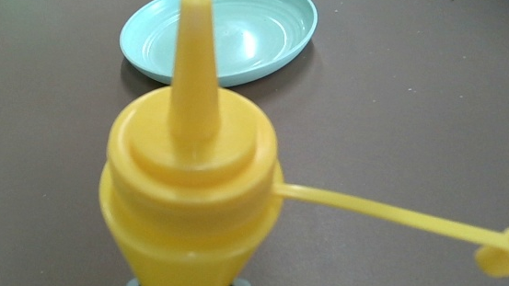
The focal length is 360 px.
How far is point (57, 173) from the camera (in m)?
0.274
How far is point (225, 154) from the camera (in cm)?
8.4
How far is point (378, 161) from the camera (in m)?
0.244
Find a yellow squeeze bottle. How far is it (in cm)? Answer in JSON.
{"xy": [190, 207], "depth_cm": 8.2}
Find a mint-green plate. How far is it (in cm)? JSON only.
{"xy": [266, 18], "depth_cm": 38.5}
